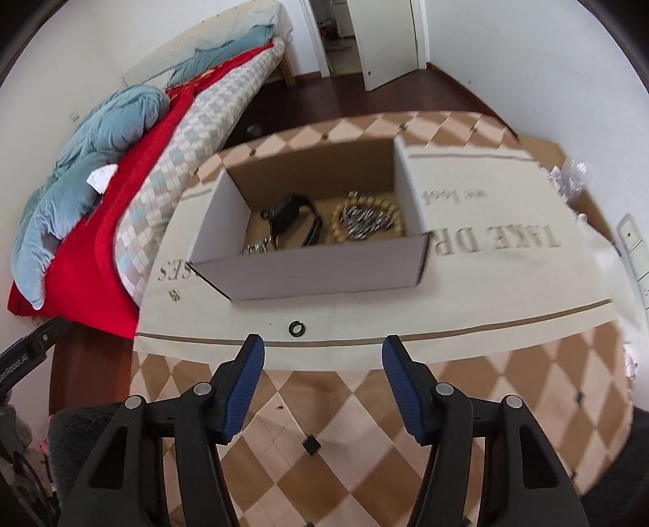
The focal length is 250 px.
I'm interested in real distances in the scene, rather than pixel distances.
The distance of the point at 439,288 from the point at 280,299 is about 14.2 cm.
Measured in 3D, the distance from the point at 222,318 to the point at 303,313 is 8.4 cm.
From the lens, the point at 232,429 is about 6.3 cm away.
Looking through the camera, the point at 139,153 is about 44.5 cm away.
